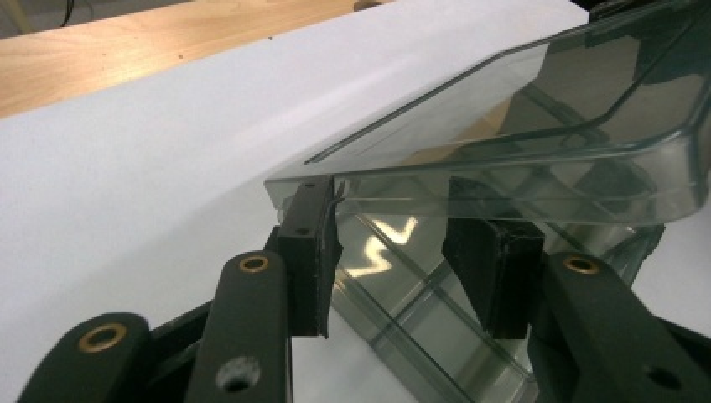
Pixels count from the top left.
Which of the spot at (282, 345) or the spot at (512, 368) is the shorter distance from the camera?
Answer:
The closer one is the spot at (282, 345).
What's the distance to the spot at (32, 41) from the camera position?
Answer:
Roughly 25.7 cm from the viewpoint.
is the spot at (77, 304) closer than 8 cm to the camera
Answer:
no
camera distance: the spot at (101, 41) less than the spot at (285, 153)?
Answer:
no
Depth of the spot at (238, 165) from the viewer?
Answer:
The camera is 20.9 cm from the spot at (238, 165).
